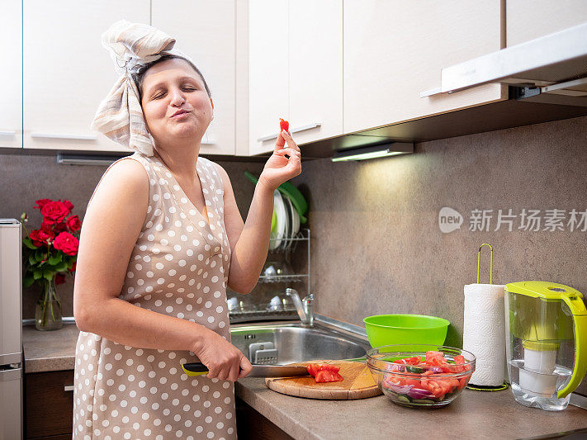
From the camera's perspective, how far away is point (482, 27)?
106cm

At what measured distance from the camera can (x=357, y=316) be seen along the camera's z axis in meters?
2.03

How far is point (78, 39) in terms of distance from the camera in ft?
6.15

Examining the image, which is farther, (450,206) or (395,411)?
(450,206)

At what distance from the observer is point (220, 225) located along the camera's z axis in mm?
1314

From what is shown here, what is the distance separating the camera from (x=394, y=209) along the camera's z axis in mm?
1841

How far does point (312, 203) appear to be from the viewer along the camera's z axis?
7.65 feet

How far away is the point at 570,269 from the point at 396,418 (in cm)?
50

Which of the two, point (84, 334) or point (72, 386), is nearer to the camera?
point (84, 334)

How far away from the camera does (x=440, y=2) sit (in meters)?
1.15

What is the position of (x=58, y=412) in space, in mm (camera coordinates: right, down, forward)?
(-680, 556, 1678)

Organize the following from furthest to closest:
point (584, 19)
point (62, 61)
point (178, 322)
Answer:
1. point (62, 61)
2. point (178, 322)
3. point (584, 19)

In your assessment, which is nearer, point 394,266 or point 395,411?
point 395,411

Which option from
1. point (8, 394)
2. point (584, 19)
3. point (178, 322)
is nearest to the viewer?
point (584, 19)

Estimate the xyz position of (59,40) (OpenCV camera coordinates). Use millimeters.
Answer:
(-745, -574, 1853)

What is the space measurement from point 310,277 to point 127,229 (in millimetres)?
1301

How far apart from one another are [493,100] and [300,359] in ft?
4.10

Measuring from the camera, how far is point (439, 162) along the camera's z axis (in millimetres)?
1652

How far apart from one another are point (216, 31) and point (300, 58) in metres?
0.46

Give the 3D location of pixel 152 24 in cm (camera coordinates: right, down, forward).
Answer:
(-48, -66, 196)

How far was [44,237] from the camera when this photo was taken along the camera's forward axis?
2.00 m

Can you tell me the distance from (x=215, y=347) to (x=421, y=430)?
0.42 m

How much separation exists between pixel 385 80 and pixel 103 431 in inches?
38.3
